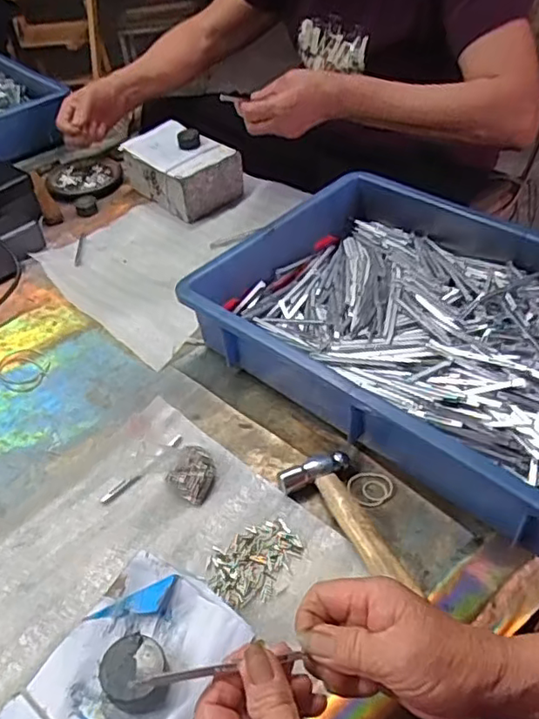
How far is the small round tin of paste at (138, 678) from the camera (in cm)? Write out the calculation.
Edge pixels: (133, 632), (133, 714)
Physical size ≈ 4.8 cm
Size in pixels = 714 - 632 = 82 px
Focal length ≈ 590 px
Distance from the camera = focal length * physical size / size in pixels = 590 * 4.8 / 82 = 34.5 cm
